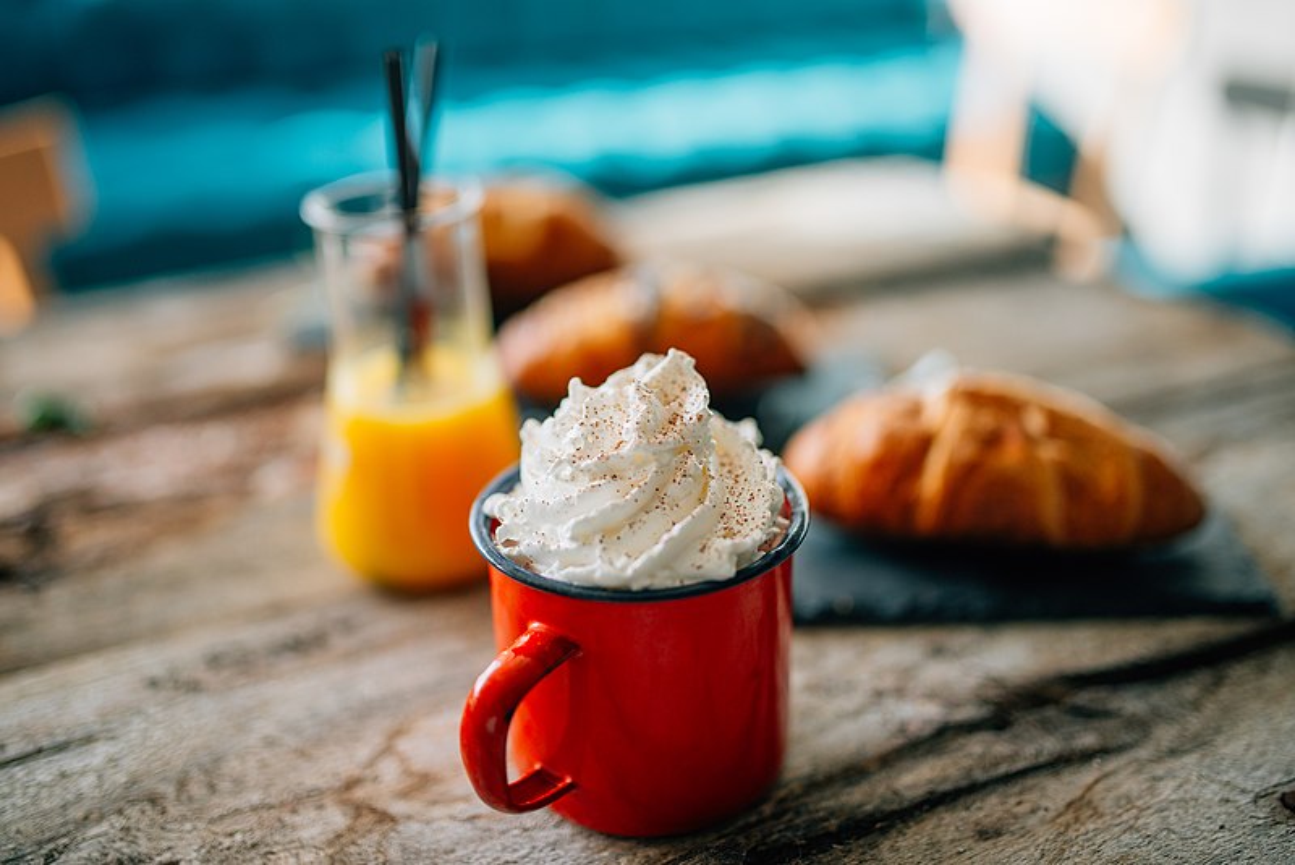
Prompt: how far behind the whipped cream swirl @ x=640, y=485, depth-wise, is the black straw @ x=408, y=211?
Response: 82 millimeters.

Prompt: How much larger is the depth of the spot at pixel x=345, y=477 than that of the red enamel mug @ x=632, y=692?
Response: 114 millimeters.

Prompt: What is the direct line distance between the slate serving board @ x=1023, y=580 and the drinking glass @ x=405, y=379?
Response: 209 millimeters.

Prompt: distance camera the drinking glass @ x=405, y=379
Response: 545 millimeters.

